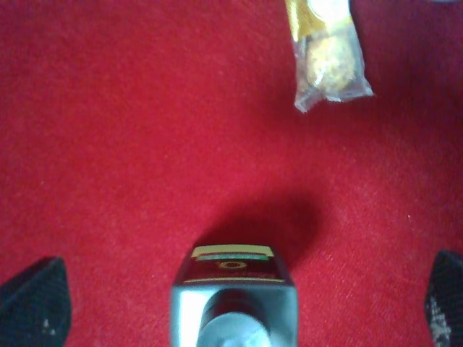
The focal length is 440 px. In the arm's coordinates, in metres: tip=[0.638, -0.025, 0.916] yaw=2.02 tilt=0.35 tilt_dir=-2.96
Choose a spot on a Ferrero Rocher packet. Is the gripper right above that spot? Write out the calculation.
Ferrero Rocher packet: at (330, 66)
Spot straight below the gripper: (214, 202)
Gap right in the picture ~ 0.072 m
Gap up in the picture ~ 0.087 m
Picture right, in the arm's axes = (cos(yaw), sin(yaw)) = (cos(2.02), sin(2.02)) = (-0.434, 0.901)
Picture up, in the arm's axes = (-sin(yaw), cos(yaw)) = (-0.901, -0.434)
Move = gap right * picture right + gap up * picture up = 0.072 * (-0.434, 0.901) + 0.087 * (-0.901, -0.434) = (-0.110, 0.027) m
Goal = tip + move = (0.638, -0.025) + (-0.110, 0.027) = (0.528, 0.002) m
Distance to move = sqrt((-0.110)**2 + 0.027**2) = 0.113 m
Lined up (within 0.02 m)? 0.113 >= 0.02, so no
